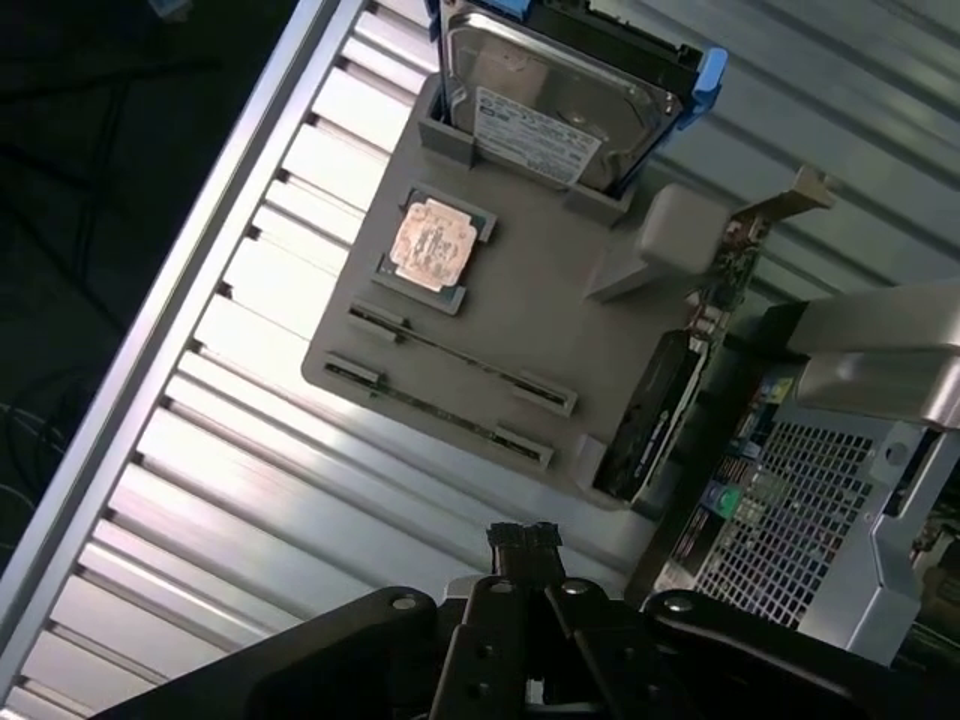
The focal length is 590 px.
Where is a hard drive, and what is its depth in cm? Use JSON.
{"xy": [561, 90], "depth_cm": 23.8}
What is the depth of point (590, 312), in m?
0.362
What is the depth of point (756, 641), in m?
0.091
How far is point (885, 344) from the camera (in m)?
0.242
